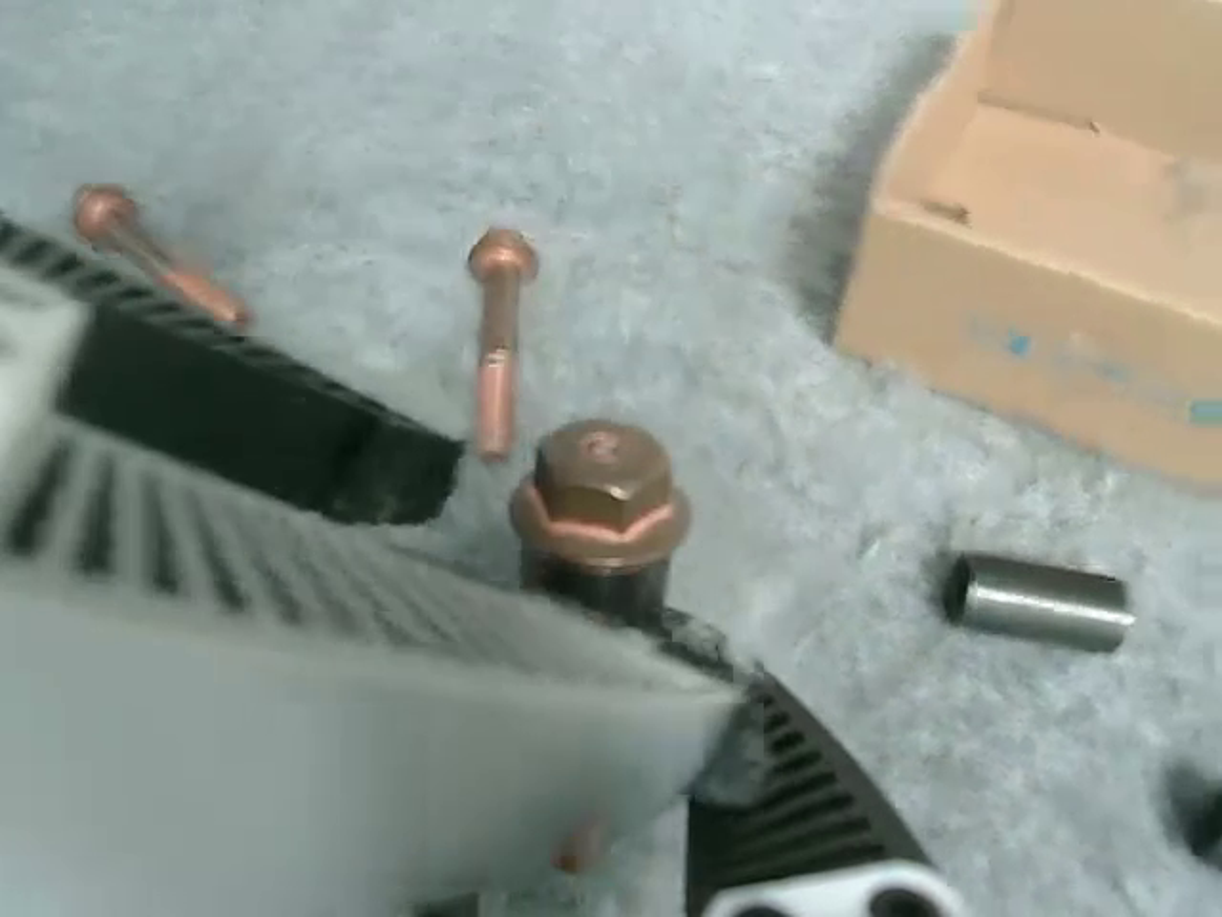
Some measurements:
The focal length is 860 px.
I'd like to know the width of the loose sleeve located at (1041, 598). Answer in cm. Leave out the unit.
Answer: 1.7
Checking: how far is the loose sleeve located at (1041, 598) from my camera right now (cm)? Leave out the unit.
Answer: 18.9
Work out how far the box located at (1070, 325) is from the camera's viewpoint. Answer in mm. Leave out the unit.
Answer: 206
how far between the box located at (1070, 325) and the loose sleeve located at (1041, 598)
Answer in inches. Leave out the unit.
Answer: 2.6
